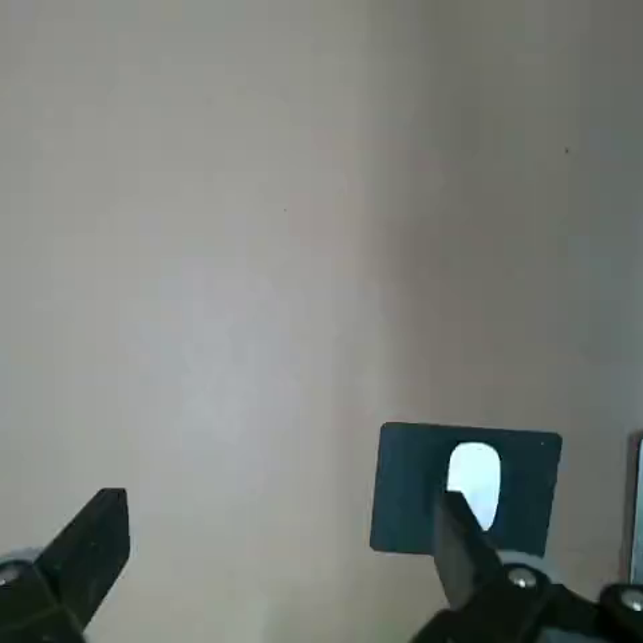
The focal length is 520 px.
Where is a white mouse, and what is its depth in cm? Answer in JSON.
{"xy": [476, 462], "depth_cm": 58.3}
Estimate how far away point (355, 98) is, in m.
0.533
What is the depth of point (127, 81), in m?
0.536
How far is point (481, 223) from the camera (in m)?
0.552
